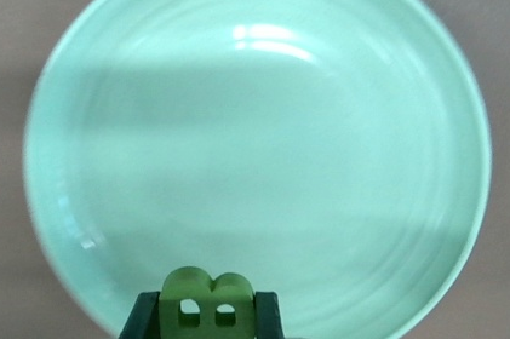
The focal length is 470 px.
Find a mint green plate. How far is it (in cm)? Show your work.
Position in the image: (257, 111)
Endpoints: (29, 112), (488, 176)
Apparent span = sqrt((488 - 29)**2 + (176 - 112)**2) = 463 px
Physical span ~ 19.7 cm
Distance = focal length * physical span / apparent span = 470 * 19.7 / 463 = 20.0 cm
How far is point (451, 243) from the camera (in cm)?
20.5
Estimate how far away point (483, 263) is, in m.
0.229
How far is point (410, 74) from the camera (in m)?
0.203
